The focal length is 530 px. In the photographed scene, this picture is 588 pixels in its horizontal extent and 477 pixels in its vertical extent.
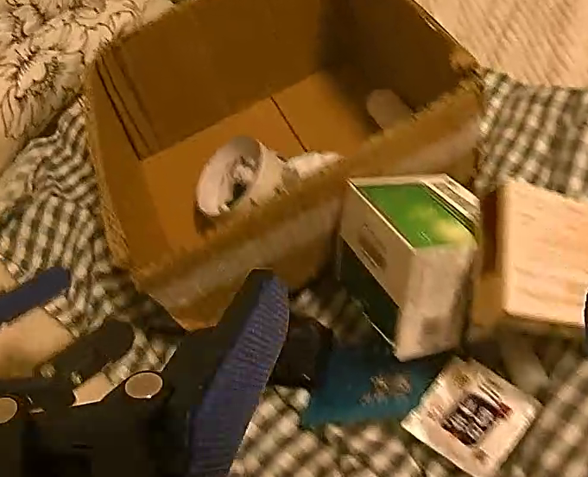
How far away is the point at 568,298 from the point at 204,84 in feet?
1.28

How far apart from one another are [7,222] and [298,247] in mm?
291

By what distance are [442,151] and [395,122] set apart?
0.12 meters

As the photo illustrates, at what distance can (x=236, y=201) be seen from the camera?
0.47 metres

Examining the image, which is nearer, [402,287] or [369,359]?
[402,287]

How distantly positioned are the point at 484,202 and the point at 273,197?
122 mm

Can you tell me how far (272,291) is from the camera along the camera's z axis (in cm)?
11.5

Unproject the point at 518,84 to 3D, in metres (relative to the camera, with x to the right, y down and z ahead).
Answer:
(0.213, -0.147, 0.463)

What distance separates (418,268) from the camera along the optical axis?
268 mm

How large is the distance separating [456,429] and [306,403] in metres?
0.11

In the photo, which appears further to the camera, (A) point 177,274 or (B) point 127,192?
(B) point 127,192

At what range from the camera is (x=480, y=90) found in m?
0.33

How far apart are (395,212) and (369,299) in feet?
0.20

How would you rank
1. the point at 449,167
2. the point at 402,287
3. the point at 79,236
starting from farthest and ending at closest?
the point at 79,236 > the point at 449,167 > the point at 402,287

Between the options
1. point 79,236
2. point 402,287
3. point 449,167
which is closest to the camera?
point 402,287

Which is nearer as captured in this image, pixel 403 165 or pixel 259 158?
pixel 403 165

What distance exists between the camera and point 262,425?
373 mm

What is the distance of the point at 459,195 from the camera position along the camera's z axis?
32.1 centimetres

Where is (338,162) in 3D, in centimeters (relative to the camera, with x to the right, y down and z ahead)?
(2.6, -4.5, 31.6)

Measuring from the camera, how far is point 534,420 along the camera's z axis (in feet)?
0.92

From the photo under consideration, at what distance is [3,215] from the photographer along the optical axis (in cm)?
45.6

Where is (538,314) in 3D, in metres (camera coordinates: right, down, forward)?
(0.113, 0.039, 0.233)

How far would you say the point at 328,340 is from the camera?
386 mm
